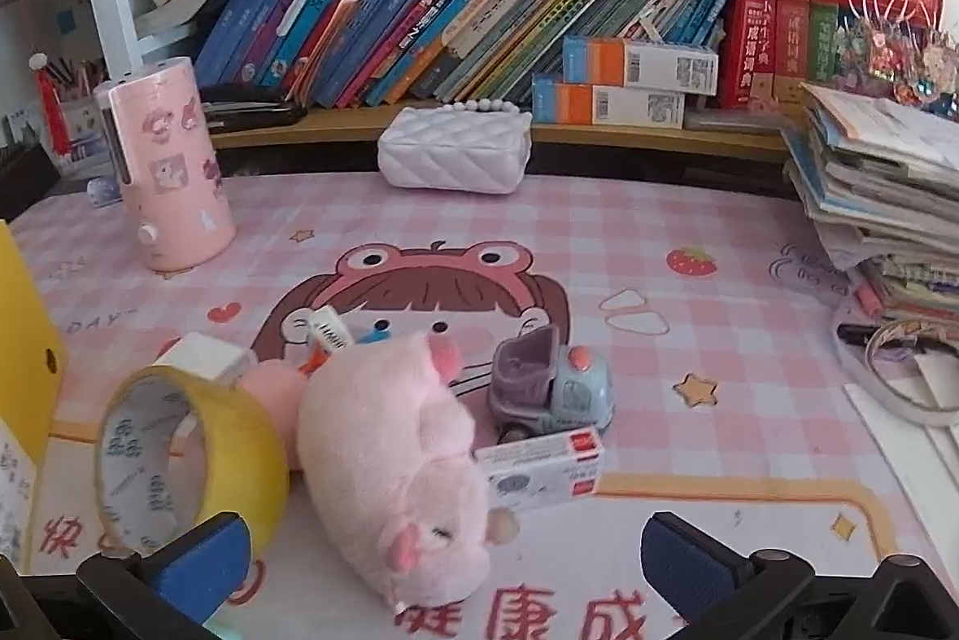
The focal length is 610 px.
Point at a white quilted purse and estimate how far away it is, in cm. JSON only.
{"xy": [457, 151], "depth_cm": 46.0}
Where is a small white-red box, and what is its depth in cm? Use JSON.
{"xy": [542, 471], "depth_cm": 24.4}
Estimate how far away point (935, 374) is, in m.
0.280
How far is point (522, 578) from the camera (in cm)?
23.3
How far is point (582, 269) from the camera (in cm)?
39.9
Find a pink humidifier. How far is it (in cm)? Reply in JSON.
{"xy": [167, 162], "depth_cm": 39.2}
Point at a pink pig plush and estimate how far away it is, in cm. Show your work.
Pixel: (391, 475)
Edges: (365, 343), (424, 608)
Span in the image = √((424 − 365)² + (608 − 343)²) = 271 px
True span ≈ 10.1 cm
Distance = focal length × true span ÷ span in the image = 610 × 10.1 ÷ 271 = 22.7 cm
